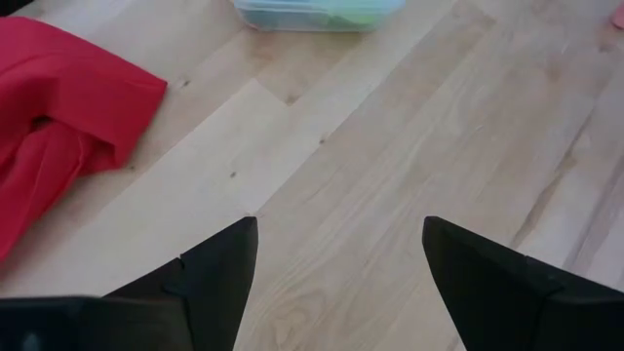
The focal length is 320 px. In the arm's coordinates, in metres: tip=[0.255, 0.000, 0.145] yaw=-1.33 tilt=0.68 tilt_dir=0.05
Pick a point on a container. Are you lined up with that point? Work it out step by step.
Container: pixel (285, 16)
Where the gripper would land if lowered vertically: (299, 261)
Gap right in the picture ~ -0.020 m
Gap up in the picture ~ 0.218 m
Picture right, in the arm's axes = (cos(yaw), sin(yaw)) = (cos(-1.33), sin(-1.33)) = (0.238, -0.971)
Picture up, in the arm's axes = (-sin(yaw), cos(yaw)) = (0.971, 0.238)
Move = gap right * picture right + gap up * picture up = -0.020 * (0.238, -0.971) + 0.218 * (0.971, 0.238) = (0.207, 0.071) m
New position = tip + move = (0.255, 0.000) + (0.207, 0.071) = (0.462, 0.071) m
Distance to move = sqrt(0.207**2 + 0.071**2) = 0.219 m
Lined up (within 0.02 m)? 0.219 >= 0.02, so no
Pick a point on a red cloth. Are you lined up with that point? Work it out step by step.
Red cloth: pixel (68, 83)
Where the gripper would land if lowered vertically: (299, 261)
Gap right in the picture ~ -0.174 m
Gap up in the picture ~ 0.120 m
Picture right, in the arm's axes = (cos(yaw), sin(yaw)) = (cos(-1.33), sin(-1.33)) = (0.238, -0.971)
Picture up, in the arm's axes = (-sin(yaw), cos(yaw)) = (0.971, 0.238)
Move = gap right * picture right + gap up * picture up = -0.174 * (0.238, -0.971) + 0.120 * (0.971, 0.238) = (0.075, 0.198) m
New position = tip + move = (0.255, 0.000) + (0.075, 0.198) = (0.330, 0.198) m
Distance to move = sqrt(0.075**2 + 0.198**2) = 0.212 m
Lined up (within 0.02 m)? 0.212 >= 0.02, so no
